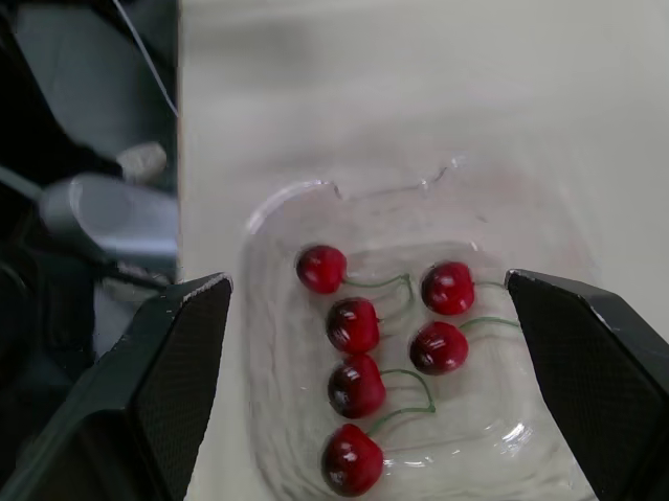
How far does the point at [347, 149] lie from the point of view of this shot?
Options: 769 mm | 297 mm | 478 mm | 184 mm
297 mm
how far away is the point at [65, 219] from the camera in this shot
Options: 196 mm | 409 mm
409 mm
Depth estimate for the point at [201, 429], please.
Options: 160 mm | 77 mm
77 mm
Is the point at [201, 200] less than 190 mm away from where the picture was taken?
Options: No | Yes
No
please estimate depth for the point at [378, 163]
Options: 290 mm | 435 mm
290 mm
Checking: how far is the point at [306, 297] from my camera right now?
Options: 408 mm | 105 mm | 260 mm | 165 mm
260 mm
